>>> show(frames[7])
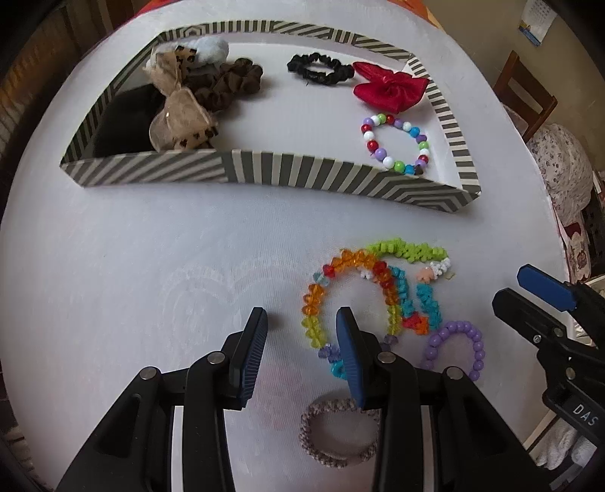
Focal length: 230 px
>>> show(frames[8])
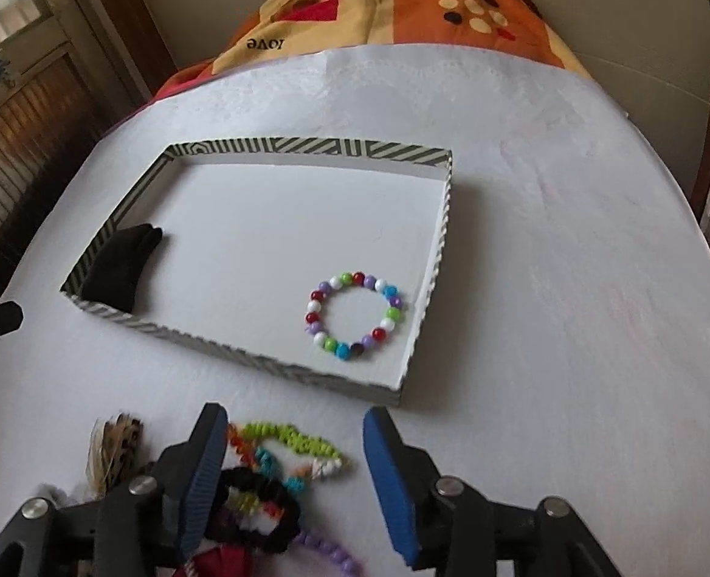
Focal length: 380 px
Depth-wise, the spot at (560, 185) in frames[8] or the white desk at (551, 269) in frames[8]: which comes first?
white desk at (551, 269) in frames[8]
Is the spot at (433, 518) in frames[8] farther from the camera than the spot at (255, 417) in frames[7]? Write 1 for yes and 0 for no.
0
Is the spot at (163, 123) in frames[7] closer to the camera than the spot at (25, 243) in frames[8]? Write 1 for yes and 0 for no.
1
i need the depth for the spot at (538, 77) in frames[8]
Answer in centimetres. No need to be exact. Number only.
37
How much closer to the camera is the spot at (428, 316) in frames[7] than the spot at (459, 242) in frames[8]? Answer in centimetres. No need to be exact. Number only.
16
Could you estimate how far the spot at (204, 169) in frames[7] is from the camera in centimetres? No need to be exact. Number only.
12
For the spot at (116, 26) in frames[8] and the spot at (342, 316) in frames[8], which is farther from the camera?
spot at (116, 26) in frames[8]
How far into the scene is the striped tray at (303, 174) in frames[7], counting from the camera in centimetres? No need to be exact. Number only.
13
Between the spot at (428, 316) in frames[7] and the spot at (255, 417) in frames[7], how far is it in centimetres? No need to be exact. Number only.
13
